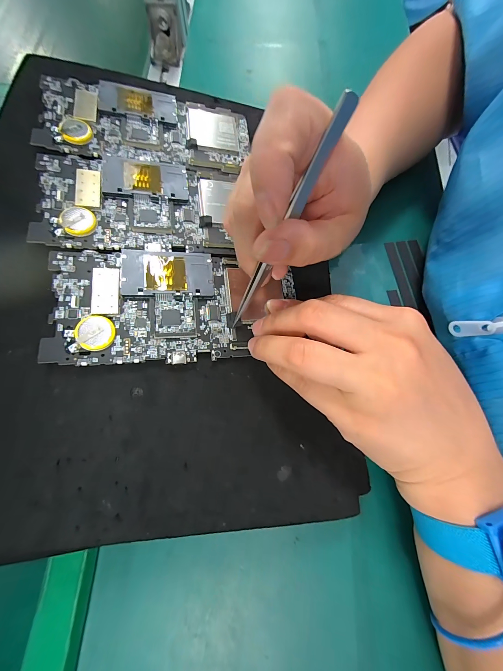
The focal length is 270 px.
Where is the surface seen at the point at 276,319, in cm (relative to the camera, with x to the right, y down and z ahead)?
(1.5, -1.0, 15.9)

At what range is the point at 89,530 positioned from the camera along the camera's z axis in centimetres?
13.0

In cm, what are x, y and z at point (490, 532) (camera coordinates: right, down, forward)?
(10.3, 8.5, 11.7)

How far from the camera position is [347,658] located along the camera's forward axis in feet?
1.37

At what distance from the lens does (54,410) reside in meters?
0.15

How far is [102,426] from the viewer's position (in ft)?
0.48

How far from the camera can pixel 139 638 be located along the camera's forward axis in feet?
1.21

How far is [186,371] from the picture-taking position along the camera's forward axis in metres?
0.17

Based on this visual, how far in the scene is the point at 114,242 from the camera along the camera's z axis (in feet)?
0.57

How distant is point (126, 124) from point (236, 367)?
0.669ft

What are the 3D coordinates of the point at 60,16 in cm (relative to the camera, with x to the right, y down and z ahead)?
(-50.6, -84.4, 71.6)

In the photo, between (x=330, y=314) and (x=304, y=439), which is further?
(x=304, y=439)

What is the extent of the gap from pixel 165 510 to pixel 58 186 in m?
0.21

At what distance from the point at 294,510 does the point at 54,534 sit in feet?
0.40

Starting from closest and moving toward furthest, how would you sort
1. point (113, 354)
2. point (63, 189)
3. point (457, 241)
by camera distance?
point (113, 354), point (63, 189), point (457, 241)

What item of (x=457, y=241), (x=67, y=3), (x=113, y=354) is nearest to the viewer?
(x=113, y=354)

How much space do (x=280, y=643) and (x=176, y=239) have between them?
0.58 m

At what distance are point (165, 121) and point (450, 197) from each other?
0.774 ft

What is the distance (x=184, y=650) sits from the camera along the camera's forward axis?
37.1 centimetres

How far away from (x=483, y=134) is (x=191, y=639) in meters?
0.66

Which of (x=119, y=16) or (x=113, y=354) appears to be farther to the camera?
(x=119, y=16)

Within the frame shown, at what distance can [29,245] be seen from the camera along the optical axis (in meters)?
0.16
